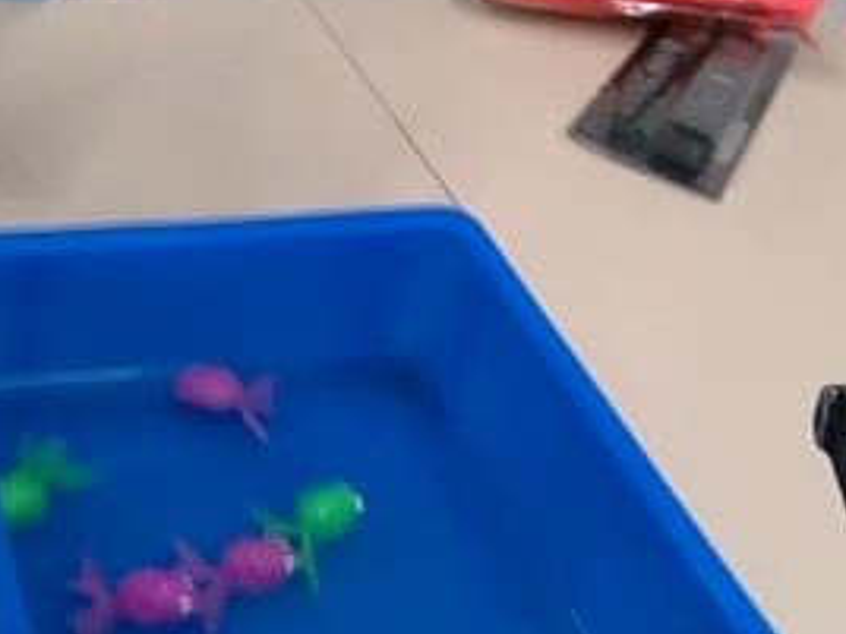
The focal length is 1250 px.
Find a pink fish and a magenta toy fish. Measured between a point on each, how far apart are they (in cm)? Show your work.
Pink fish: at (149, 600), depth: about 33.5 cm
Magenta toy fish: at (213, 389), depth: about 40.7 cm
Offset across the image: about 5.5 cm
Depth offset = 40.7 - 33.5 = 7.2 cm
Total distance = sqrt(offset across the image^2 + depth offset^2) = sqrt(5.5^2 + 7.2^2) = 9.1 cm
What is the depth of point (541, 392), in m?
0.38
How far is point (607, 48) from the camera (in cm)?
72.6
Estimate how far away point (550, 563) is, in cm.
38.4
